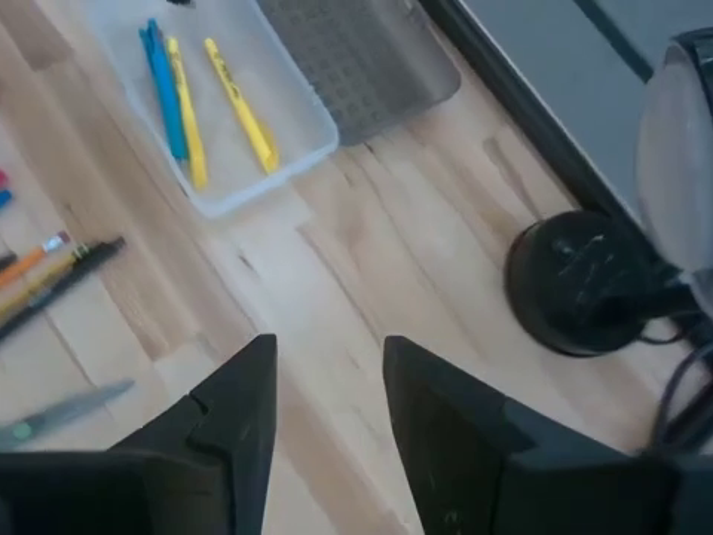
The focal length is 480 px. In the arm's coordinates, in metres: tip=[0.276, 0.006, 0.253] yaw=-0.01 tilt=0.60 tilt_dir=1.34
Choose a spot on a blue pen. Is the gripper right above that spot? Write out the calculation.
Blue pen: pixel (152, 37)
Going straight down, the gripper lands at: (248, 372)
Offset right in the picture: about -0.090 m
Offset up in the picture: about 0.283 m
Picture right, in the arm's axes = (cos(yaw), sin(yaw)) = (cos(-0.01), sin(-0.01)) = (1.000, -0.010)
Picture up, in the arm's axes = (-sin(yaw), cos(yaw)) = (0.010, 1.000)
Move = offset right * picture right + offset up * picture up = -0.090 * (1.000, -0.010) + 0.283 * (0.010, 1.000) = (-0.087, 0.284) m
New position = tip + move = (0.276, 0.006) + (-0.087, 0.284) = (0.189, 0.290) m
Length of the move = sqrt((-0.087)^2 + 0.284^2) = 0.297 m
Lined up (within 0.02 m)? 0.297 >= 0.02, so no
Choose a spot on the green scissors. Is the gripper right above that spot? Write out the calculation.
Green scissors: pixel (3, 437)
Going straight down, the gripper lands at: (248, 372)
Offset right in the picture: about -0.172 m
Offset up in the picture: about -0.047 m
Picture right, in the arm's axes = (cos(yaw), sin(yaw)) = (cos(-0.01), sin(-0.01)) = (1.000, -0.010)
Picture up, in the arm's axes = (-sin(yaw), cos(yaw)) = (0.010, 1.000)
Move = offset right * picture right + offset up * picture up = -0.172 * (1.000, -0.010) + (-0.047) * (0.010, 1.000) = (-0.172, -0.045) m
New position = tip + move = (0.276, 0.006) + (-0.172, -0.045) = (0.104, -0.039) m
Length of the move = sqrt((-0.172)^2 + (-0.045)^2) = 0.178 m
Lined up (within 0.02 m)? 0.178 >= 0.02, so no
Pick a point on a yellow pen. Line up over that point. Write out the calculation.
Yellow pen: pixel (260, 135)
Going straight down, the gripper lands at: (248, 372)
Offset right in the picture: about 0.006 m
Offset up in the picture: about 0.197 m
Picture right, in the arm's axes = (cos(yaw), sin(yaw)) = (cos(-0.01), sin(-0.01)) = (1.000, -0.010)
Picture up, in the arm's axes = (-sin(yaw), cos(yaw)) = (0.010, 1.000)
Move = offset right * picture right + offset up * picture up = 0.006 * (1.000, -0.010) + 0.197 * (0.010, 1.000) = (0.008, 0.197) m
New position = tip + move = (0.276, 0.006) + (0.008, 0.197) = (0.284, 0.203) m
Length of the move = sqrt(0.008^2 + 0.197^2) = 0.197 m
Lined up before the move (within 0.02 m)? 0.197 >= 0.02, so no
